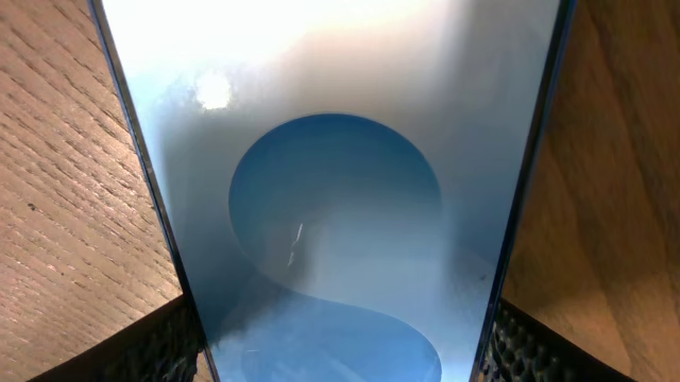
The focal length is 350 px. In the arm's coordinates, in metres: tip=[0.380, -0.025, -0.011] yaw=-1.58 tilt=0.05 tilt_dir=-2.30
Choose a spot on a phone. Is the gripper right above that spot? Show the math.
Phone: at (336, 117)
Going straight down, the gripper lands at: (339, 313)
Error right in the image ≈ -0.002 m
Error up in the image ≈ 0.056 m
Image right, in the arm's axes = (cos(yaw), sin(yaw)) = (cos(-1.58), sin(-1.58)) = (-0.009, -1.000)
Image up, in the arm's axes = (-sin(yaw), cos(yaw)) = (1.000, -0.009)
Move = error right × image right + error up × image up = -0.002 × (-0.009, -1.000) + 0.056 × (1.000, -0.009) = (0.056, 0.001) m
Goal = tip + move = (0.380, -0.025) + (0.056, 0.001) = (0.436, -0.024) m
Distance to move = √(0.056² + 0.001²) = 0.056 m
Lined up (within 0.02 m)? 0.056 ≥ 0.02, so no
